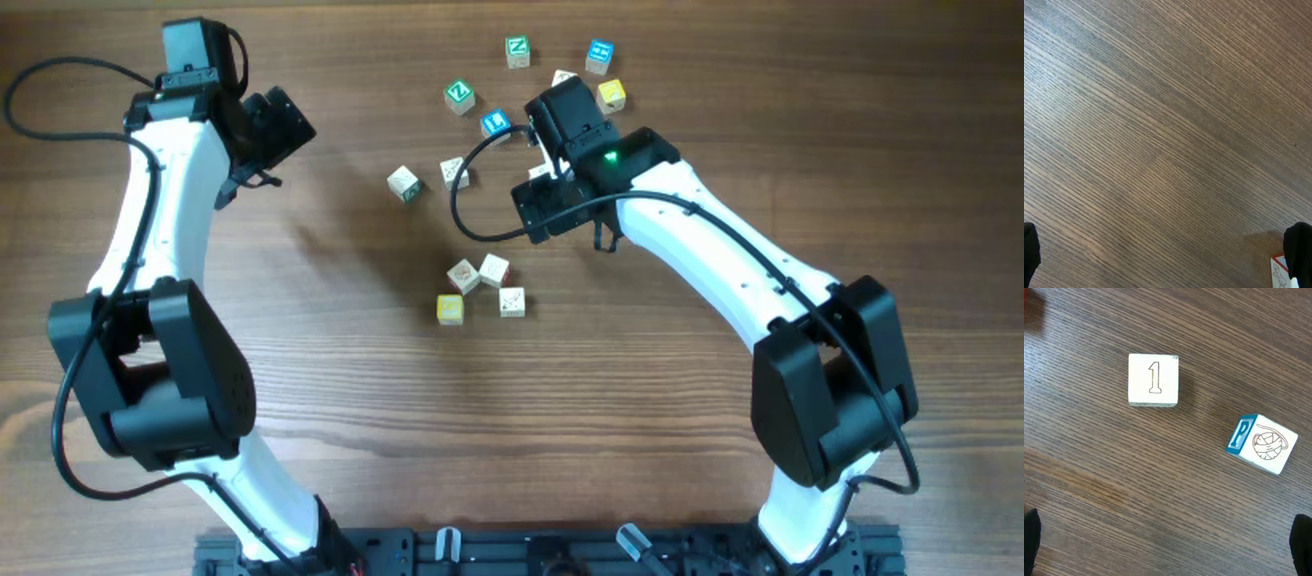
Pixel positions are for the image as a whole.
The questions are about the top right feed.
Pointing the fingers straight at the red-edged cube at (1279, 272) calls for a shift of 0.09 metres right and 0.12 metres down.
The scene depth at the red-edged cube at (1279, 272) is 0.21 metres.
